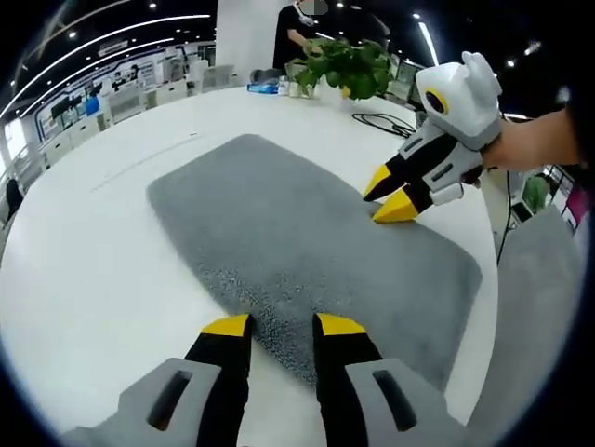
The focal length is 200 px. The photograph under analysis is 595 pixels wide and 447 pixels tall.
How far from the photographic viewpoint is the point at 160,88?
5.088 ft

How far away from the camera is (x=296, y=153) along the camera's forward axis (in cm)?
29.9

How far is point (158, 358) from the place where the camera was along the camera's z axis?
9.2 centimetres

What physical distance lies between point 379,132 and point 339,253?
46.5 centimetres

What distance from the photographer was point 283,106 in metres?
0.540

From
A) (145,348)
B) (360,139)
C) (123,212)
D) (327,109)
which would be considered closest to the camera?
(145,348)

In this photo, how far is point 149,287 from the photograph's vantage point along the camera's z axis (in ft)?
0.420

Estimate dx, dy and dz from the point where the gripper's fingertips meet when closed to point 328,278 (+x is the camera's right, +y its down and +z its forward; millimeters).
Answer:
(30, -12, 18)

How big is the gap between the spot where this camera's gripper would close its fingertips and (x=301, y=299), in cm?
1.1

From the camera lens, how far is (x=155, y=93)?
155.0 centimetres

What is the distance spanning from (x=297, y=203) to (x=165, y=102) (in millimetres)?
2701

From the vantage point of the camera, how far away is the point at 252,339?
0.111 metres

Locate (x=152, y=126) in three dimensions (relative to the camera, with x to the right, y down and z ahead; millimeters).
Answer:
(-412, -298, 414)

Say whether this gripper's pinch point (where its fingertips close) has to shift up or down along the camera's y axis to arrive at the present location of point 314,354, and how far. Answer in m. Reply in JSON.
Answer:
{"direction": "down", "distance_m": 0.026}

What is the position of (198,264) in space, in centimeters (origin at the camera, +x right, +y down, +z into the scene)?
(-7.5, 2.9, 14.5)

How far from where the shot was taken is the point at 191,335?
11.0 centimetres

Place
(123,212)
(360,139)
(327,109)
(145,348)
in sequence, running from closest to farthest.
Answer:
(145,348), (123,212), (360,139), (327,109)

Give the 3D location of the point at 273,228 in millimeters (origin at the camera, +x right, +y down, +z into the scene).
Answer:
(-16, 1, 173)

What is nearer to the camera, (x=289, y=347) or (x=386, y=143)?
(x=289, y=347)

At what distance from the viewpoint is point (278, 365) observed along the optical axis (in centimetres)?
10.3

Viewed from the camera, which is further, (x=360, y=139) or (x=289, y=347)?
(x=360, y=139)

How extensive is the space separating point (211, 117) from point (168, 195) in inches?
13.63

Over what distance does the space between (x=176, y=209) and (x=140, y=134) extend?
413 millimetres

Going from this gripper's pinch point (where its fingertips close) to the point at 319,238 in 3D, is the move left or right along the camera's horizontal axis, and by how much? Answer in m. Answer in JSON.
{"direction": "right", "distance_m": 0.026}

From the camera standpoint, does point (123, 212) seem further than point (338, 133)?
No

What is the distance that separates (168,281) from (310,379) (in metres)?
0.130

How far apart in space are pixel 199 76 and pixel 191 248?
2806mm
